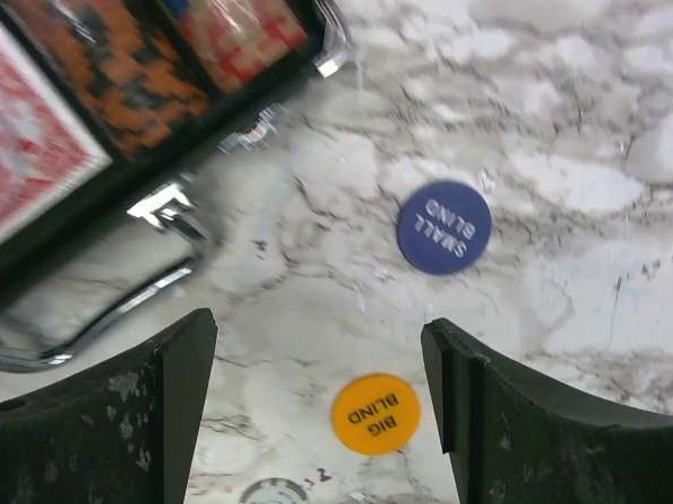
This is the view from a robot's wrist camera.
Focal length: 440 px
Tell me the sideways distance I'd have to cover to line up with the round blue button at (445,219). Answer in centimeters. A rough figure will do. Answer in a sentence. Relative to the jaws, the side-to-side position of the round blue button at (445,219) is 6 centimeters to the right.
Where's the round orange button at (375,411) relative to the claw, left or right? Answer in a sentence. To grasp the round orange button at (375,411), the jaws have to slide right.
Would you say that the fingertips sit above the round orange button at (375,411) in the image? Yes.
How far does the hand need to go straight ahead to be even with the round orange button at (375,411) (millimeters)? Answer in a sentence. Along the gripper's pointing direction, the round orange button at (375,411) lies ahead of the fingertips by 17 millimeters.
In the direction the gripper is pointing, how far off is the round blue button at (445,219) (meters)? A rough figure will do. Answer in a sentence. Counting only the direction the gripper points, the round blue button at (445,219) is ahead of the jaw tips by 0.08 meters.
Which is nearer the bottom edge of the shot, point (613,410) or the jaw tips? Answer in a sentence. Point (613,410) is closer to the bottom edge than the jaw tips.
